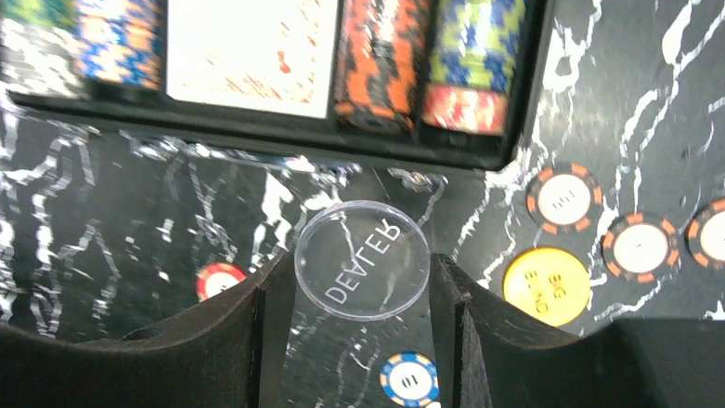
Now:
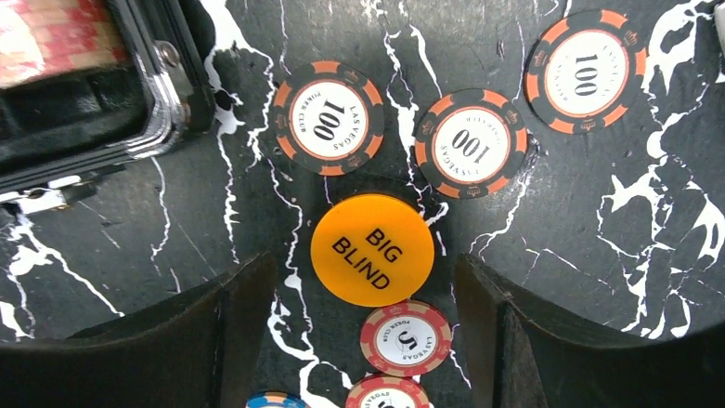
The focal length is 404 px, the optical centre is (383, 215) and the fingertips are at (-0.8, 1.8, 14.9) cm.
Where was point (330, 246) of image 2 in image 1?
[522, 272]
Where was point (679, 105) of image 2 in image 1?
out of view
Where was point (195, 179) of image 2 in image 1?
[461, 199]
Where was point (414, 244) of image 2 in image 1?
[575, 293]
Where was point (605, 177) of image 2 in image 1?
[714, 300]
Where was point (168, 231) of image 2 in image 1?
[423, 222]
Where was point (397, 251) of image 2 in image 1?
[563, 292]
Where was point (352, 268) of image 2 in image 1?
[529, 291]
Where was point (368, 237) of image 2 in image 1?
[549, 276]
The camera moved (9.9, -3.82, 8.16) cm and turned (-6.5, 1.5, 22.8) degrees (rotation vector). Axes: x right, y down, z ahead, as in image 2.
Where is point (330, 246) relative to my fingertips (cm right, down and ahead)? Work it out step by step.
In image 1: (522, 272)
Lens distortion: small
With the camera's turn undone = (522, 272) rotated by (6.5, -1.5, -22.8) degrees = (512, 171)
Shift in x = 512 − 330 = 182 px
Pixels from centre = 512 − 383 = 129 px
Depth = (focal length × move right − pixels from centre × move ahead) / shift = (404 × 9.9 − 129 × 8.16) / 182 = (3999.6 − 1052.64) / 182 = 2946.96 / 182 = 16.2 cm
Right of the camera = (x − centre x) × depth / focal length = (330 − 383) × 16.2 / 404 = -2.1 cm
Down from the camera = (y − centre y) × depth / focal length = (246 − 215) × 16.2 / 404 = 1.2 cm
From the fingertips = (right, down, depth) − fingertips = (-2.1, 1.2, 16.2) − (-0.8, 1.8, 14.9) = (-1.3, -0.6, 1.3) cm
Between the fingers? maybe
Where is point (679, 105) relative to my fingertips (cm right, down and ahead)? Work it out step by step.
In image 1: out of view, so can't triangulate
Estimated depth ≈ 14.0 cm
Right of the camera ≈ 10.4 cm
Down from the camera ≈ -3.9 cm
From the fingertips = (right, down, depth) − fingertips = (10.4, -3.9, 14.0) − (-0.8, 1.8, 14.9) = (11.2, -5.7, -0.9) cm
Between the fingers? no
